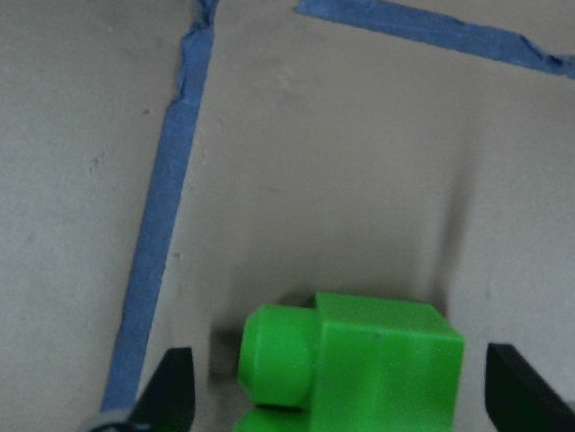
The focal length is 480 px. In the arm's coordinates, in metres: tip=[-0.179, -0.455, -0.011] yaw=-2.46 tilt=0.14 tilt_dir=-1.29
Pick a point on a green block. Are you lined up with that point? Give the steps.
Green block: at (353, 364)
Spot straight below the gripper: (336, 356)
Error right in the image ≈ 0.000 m
Error up in the image ≈ 0.011 m
Image right, in the arm's axes = (cos(yaw), sin(yaw)) = (cos(-2.46), sin(-2.46)) = (-0.777, -0.630)
Image up, in the arm's axes = (-sin(yaw), cos(yaw)) = (0.630, -0.777)
Move = error right × image right + error up × image up = 0.000 × (-0.777, -0.630) + 0.011 × (0.630, -0.777) = (0.007, -0.009) m
Target = tip + move = (-0.179, -0.455) + (0.007, -0.009) = (-0.172, -0.464) m
Length of the move = √(0.007² + (-0.009)²) = 0.011 m
Lined up (within 0.02 m)? 0.011 < 0.02, so yes
